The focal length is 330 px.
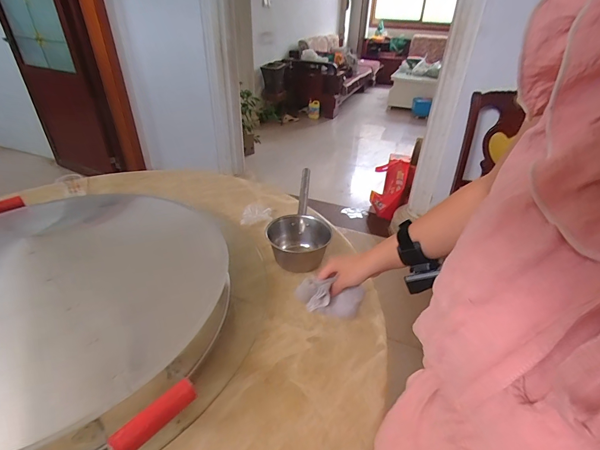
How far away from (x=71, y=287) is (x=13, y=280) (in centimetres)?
7.7

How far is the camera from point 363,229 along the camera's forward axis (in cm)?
224.9

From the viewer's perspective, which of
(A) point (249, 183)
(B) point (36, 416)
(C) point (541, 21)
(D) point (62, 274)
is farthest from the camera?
(A) point (249, 183)

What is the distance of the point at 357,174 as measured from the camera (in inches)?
113.90

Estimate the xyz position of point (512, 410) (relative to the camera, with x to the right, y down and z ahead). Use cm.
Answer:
(10.9, 9.5, 17.0)

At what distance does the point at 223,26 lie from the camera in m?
2.179

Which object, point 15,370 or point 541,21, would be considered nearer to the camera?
point 541,21

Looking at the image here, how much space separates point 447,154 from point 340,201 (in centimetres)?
89.6

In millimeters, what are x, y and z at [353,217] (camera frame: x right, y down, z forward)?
(380, -51, 2370)

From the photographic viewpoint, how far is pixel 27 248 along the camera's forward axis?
1.752ft

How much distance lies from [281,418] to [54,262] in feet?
1.441

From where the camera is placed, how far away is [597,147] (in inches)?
6.22

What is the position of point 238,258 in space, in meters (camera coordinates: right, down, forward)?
(-0.154, 0.083, 0.833)

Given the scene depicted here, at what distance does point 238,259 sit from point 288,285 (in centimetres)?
15.2

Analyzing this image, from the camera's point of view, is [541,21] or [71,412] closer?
[541,21]

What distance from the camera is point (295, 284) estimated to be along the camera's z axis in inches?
30.40

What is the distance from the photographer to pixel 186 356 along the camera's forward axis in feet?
1.639

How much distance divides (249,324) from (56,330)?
31.0 centimetres

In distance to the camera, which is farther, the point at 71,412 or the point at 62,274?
the point at 62,274

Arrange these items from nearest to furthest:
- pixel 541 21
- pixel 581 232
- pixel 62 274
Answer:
pixel 581 232 < pixel 541 21 < pixel 62 274

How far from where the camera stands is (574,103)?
0.178 metres

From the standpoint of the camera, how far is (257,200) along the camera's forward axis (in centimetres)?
109.6

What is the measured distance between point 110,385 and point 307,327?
350 mm
